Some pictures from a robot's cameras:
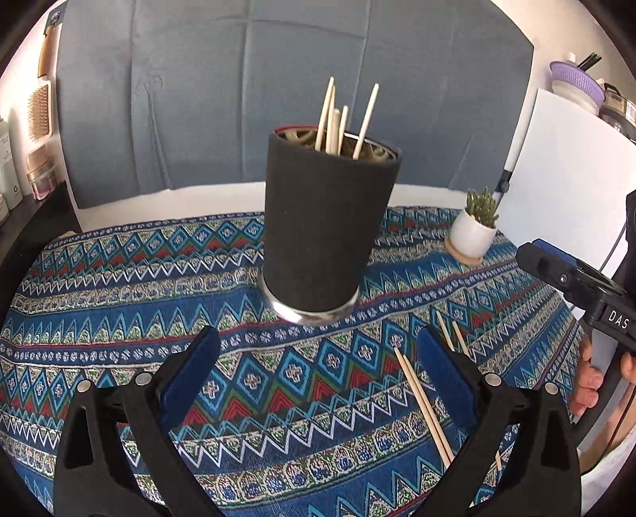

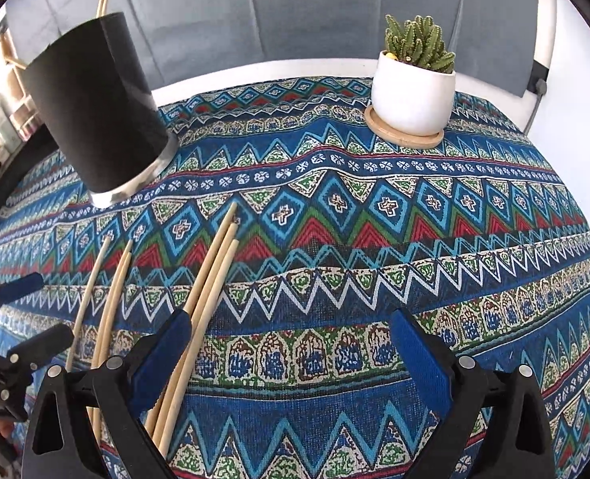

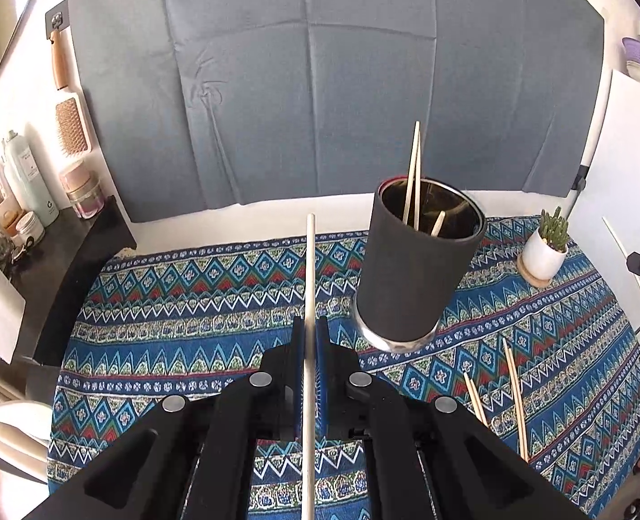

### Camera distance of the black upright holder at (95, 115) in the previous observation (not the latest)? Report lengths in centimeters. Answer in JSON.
{"estimate_cm": 12.6}

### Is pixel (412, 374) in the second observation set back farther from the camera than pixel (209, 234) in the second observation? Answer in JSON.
{"estimate": false}

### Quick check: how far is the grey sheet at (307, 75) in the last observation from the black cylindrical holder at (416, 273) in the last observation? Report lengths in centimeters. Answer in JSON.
{"estimate_cm": 32.4}

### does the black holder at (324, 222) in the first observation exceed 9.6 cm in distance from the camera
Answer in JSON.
{"estimate": true}

